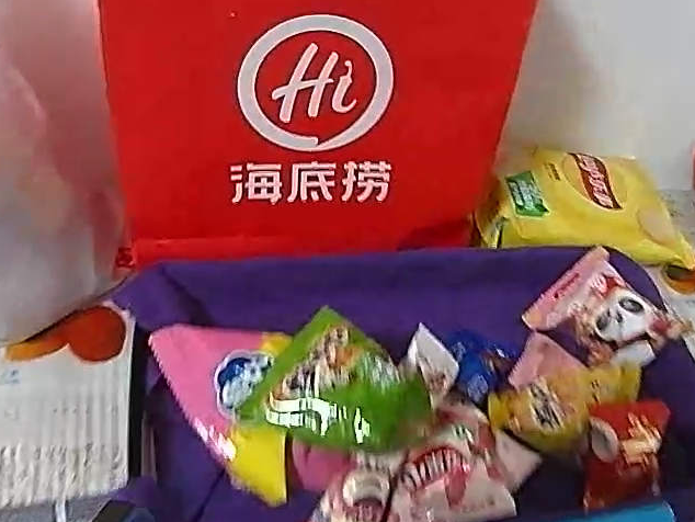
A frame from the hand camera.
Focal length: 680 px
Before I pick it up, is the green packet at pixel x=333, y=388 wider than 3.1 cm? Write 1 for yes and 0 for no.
1
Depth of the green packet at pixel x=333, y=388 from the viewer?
The green packet at pixel x=333, y=388 sits about 28.8 cm away.
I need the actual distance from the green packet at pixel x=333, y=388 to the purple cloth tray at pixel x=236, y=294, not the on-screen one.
Looks like 15.6 cm.
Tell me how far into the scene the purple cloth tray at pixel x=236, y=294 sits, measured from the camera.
Its depth is about 41.5 cm.
